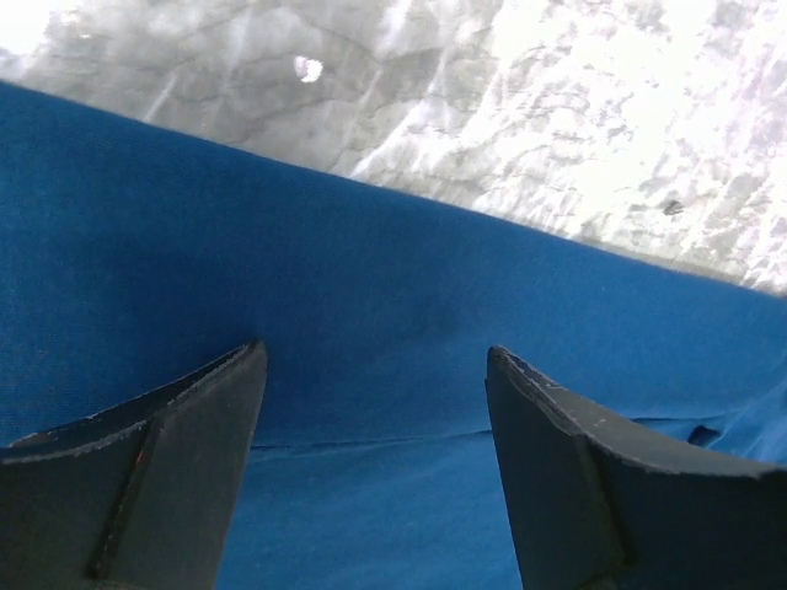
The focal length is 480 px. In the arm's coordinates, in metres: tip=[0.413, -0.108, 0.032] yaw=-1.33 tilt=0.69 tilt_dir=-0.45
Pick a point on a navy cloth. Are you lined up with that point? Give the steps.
Navy cloth: pixel (160, 248)
Going straight down, the gripper lands at: (351, 334)
Error right in the image ≈ -0.054 m
Error up in the image ≈ 0.036 m
Image right, in the arm's axes = (cos(yaw), sin(yaw)) = (cos(-1.33), sin(-1.33)) = (0.238, -0.971)
Image up, in the arm's axes = (-sin(yaw), cos(yaw)) = (0.971, 0.238)
Move = error right × image right + error up × image up = -0.054 × (0.238, -0.971) + 0.036 × (0.971, 0.238) = (0.022, 0.061) m
New position = tip + move = (0.413, -0.108) + (0.022, 0.061) = (0.435, -0.047) m
Distance to move = √(0.022² + 0.061²) = 0.065 m
Lined up (within 0.02 m)? 0.065 ≥ 0.02, so no
